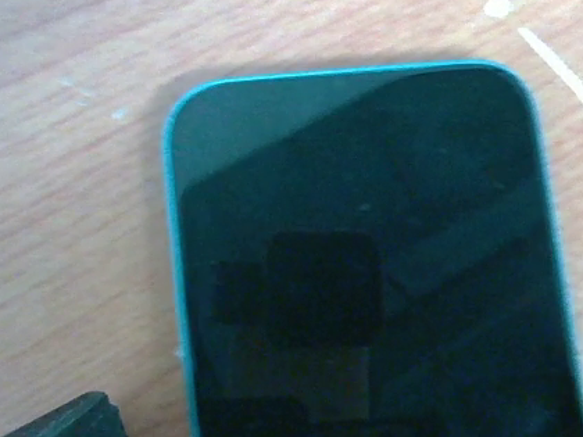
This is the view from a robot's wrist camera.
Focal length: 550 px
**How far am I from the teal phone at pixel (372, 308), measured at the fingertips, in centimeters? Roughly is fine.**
Something like 2 centimeters.

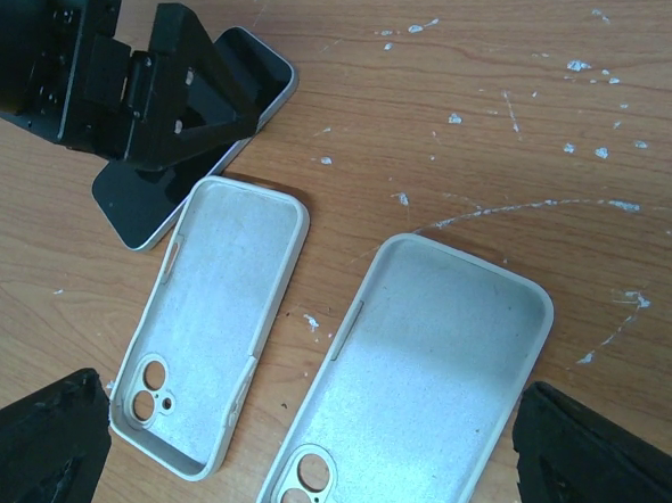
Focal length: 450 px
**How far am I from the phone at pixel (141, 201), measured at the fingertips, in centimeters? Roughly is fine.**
Something like 21 centimeters.

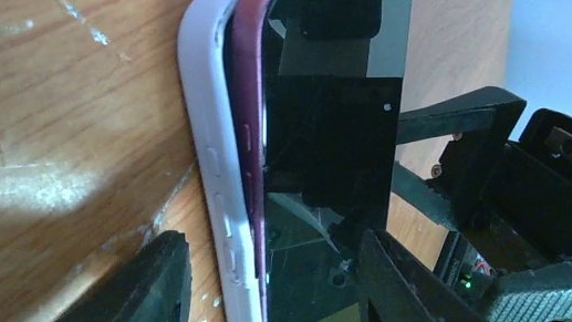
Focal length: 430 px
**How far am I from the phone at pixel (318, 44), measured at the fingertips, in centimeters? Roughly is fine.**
Something like 5 centimeters.

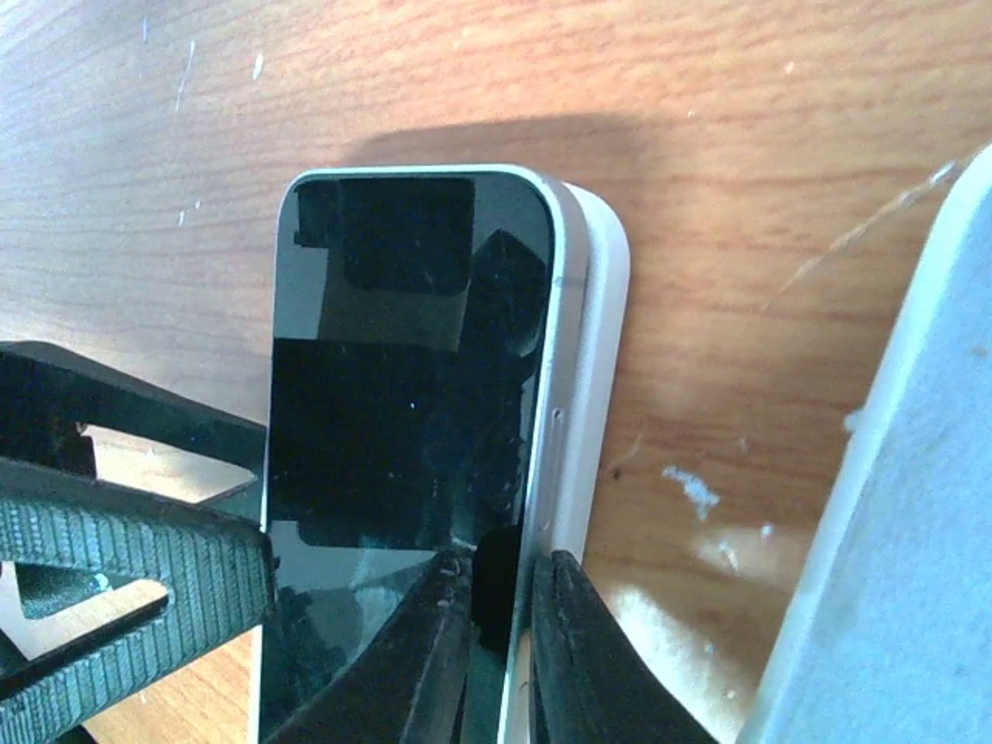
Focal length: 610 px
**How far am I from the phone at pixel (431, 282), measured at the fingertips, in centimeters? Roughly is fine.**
Something like 5 centimeters.

